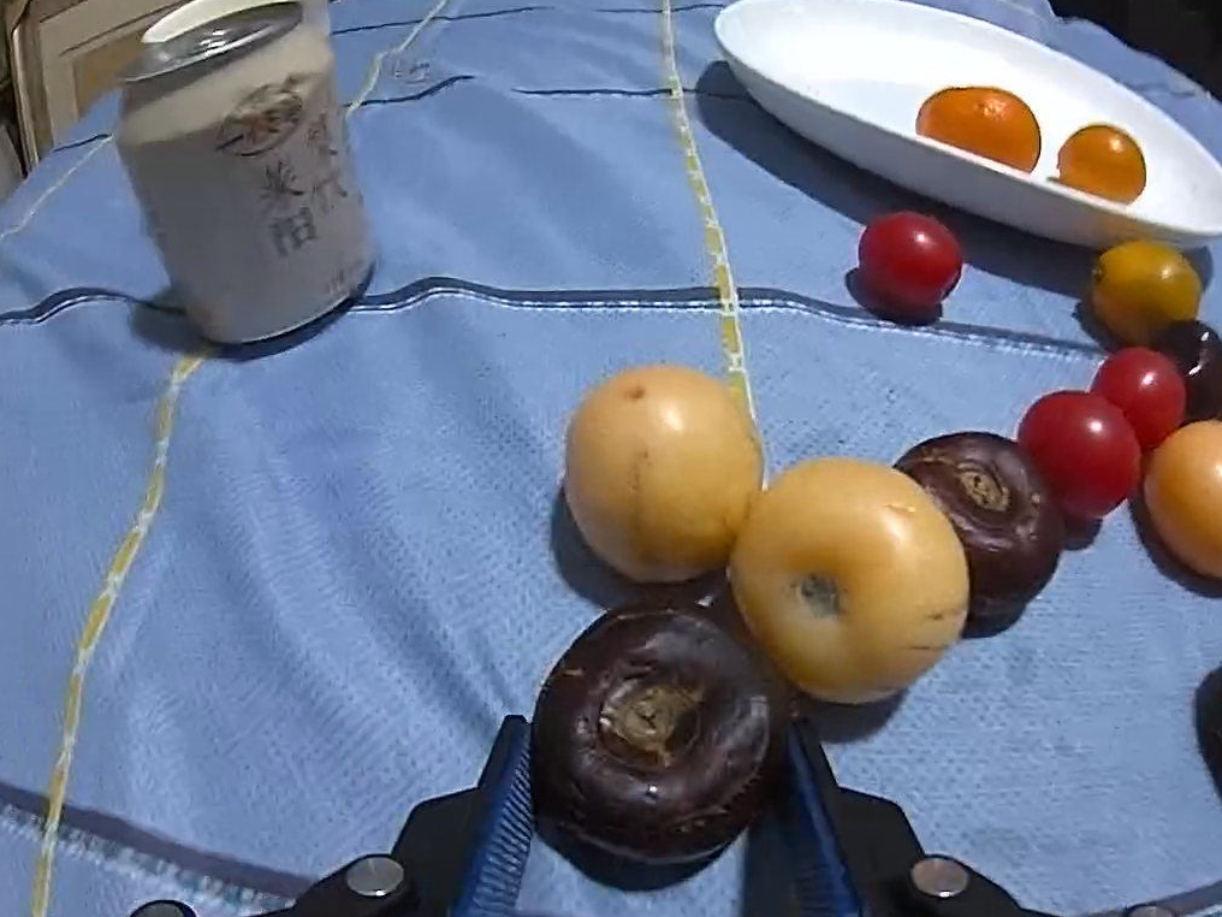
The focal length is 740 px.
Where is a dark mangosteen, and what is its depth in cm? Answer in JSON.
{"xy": [657, 733], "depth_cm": 10.9}
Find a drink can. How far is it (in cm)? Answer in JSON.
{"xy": [251, 179], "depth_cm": 14.6}
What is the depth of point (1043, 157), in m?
0.274
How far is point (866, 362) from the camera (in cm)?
18.7
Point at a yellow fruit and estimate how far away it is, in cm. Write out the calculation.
Location: (847, 583)
Endpoints: (774, 479), (924, 672)
Size in the image = √((924 − 774)² + (672 − 479)²) = 244 px
Real size ≈ 4.1 cm
Distance = focal length × real size / size in the image = 740 × 4.1 / 244 = 12.4 cm
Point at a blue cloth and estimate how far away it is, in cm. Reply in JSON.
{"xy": [306, 510], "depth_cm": 15.6}
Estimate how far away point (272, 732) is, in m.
0.127
